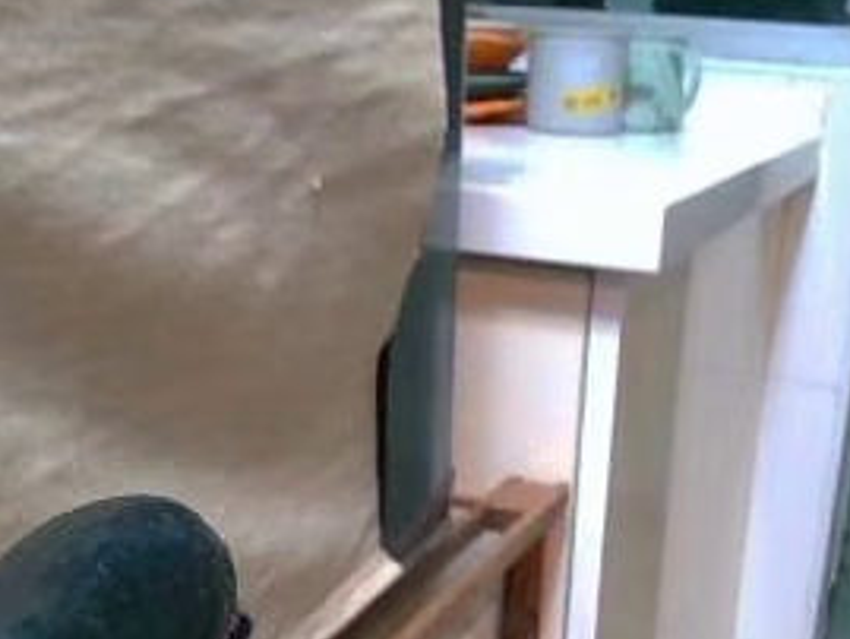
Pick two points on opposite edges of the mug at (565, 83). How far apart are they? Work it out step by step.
Physical span ≈ 7.5 cm
Endpoints: (529, 83), (624, 83)
Span in pixels = 624 - 529 = 95 px
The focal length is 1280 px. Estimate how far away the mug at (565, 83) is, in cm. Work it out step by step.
Depth = focal length · physical span / span in pixels = 1280 · 7.5 / 95 = 101.1 cm
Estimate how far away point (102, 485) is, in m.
0.35
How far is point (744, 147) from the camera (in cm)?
98.9
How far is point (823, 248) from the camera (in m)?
1.13
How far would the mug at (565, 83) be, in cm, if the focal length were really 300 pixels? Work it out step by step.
Depth = focal length · physical span / span in pixels = 300 · 7.5 / 95 = 23.7 cm
